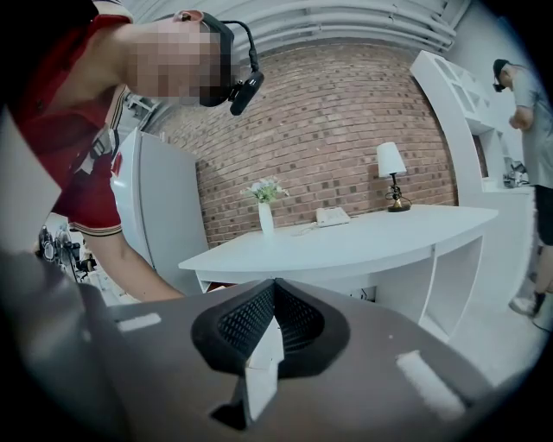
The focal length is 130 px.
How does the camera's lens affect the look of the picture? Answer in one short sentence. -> The wide fisheye lens bends straight lines and leaves dark corners around the picture.
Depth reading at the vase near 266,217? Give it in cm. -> About 76.8 cm.
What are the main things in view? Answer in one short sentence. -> Two people, a white desk with a vase of flowers and a lamp, a brick wall, white shelves and a black gripper are in view.
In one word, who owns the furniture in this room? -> Unknown
